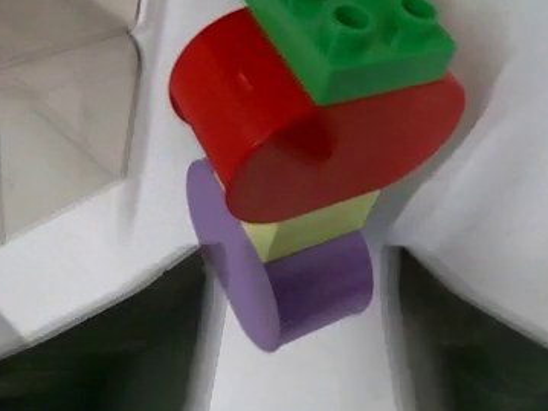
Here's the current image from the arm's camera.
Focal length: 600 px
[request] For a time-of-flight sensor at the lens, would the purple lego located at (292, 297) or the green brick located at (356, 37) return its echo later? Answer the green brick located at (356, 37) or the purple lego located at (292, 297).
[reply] the purple lego
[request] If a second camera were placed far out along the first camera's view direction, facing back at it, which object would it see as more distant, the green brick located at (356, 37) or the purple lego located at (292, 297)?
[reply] the green brick
